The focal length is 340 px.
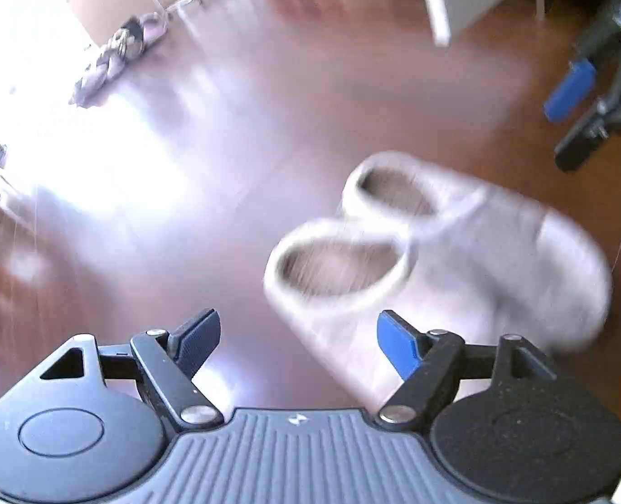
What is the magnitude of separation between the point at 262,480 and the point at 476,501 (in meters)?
0.035

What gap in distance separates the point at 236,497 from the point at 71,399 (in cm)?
4.5

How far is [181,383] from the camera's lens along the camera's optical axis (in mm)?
75

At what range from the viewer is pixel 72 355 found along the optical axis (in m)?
0.078

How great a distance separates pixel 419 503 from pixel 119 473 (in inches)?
1.91

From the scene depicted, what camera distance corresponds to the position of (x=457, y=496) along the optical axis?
1.56 inches

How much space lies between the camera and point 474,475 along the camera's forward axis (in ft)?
0.139

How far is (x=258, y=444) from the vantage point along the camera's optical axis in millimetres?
53

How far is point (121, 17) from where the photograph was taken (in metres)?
2.174

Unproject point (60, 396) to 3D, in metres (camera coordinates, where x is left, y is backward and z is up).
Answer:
(0.056, -0.056, -0.033)

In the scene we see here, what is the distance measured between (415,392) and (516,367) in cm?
3.6

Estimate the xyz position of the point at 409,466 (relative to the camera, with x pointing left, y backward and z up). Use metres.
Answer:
(-0.017, -0.047, -0.036)

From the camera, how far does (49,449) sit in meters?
0.041

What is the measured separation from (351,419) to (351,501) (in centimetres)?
2.1

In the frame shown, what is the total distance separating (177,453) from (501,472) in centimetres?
5.6

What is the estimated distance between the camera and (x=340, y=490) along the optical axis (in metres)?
0.043

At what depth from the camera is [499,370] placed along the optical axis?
74 millimetres

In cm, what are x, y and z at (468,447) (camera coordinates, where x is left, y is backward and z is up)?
(-2.8, -4.9, -3.5)
